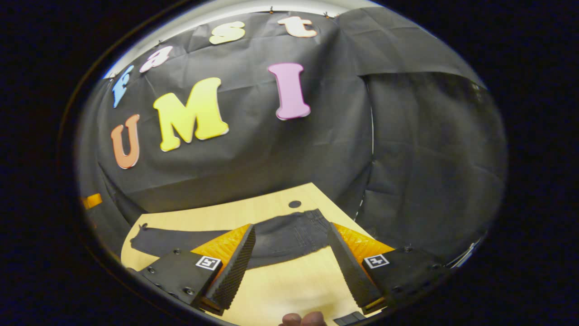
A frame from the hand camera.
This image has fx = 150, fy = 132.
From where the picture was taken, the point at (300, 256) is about 13 inches away.
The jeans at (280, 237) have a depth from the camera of 16 inches.
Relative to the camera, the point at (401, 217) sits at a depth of 26 inches.
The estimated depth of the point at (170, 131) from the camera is 18 inches.
